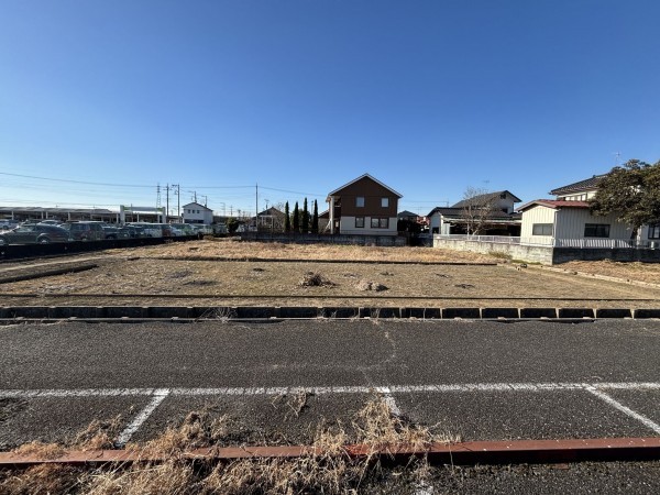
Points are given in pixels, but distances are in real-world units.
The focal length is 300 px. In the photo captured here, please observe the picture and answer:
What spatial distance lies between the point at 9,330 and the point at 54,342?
1.11m

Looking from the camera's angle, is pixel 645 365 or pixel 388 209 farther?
pixel 388 209

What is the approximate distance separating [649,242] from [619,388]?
19.4 metres

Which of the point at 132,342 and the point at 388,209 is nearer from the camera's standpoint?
the point at 132,342

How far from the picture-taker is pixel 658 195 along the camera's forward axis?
14773 mm

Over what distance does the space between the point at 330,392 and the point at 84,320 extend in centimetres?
443

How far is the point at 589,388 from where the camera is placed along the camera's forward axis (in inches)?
121

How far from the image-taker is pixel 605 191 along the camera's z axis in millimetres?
16688

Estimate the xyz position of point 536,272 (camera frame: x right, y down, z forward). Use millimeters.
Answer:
(8748, 1050, 12836)

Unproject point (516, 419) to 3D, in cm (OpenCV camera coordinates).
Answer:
(156, 144, 254)

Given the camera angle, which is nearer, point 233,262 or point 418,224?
point 233,262

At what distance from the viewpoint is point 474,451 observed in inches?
82.4

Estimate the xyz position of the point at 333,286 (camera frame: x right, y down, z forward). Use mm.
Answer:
(103, 1040, 8062)

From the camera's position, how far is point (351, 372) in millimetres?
3344

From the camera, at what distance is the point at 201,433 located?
7.33 ft

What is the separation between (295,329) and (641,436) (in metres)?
3.76

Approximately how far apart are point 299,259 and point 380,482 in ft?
41.8

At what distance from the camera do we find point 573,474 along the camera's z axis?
1992 millimetres

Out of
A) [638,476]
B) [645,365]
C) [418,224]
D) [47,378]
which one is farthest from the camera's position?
[418,224]

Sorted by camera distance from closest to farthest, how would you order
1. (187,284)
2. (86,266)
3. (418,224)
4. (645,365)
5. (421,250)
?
(645,365), (187,284), (86,266), (421,250), (418,224)

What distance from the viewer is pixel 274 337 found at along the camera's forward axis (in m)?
4.33

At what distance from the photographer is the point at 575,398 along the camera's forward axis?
113 inches

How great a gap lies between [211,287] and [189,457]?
19.7ft
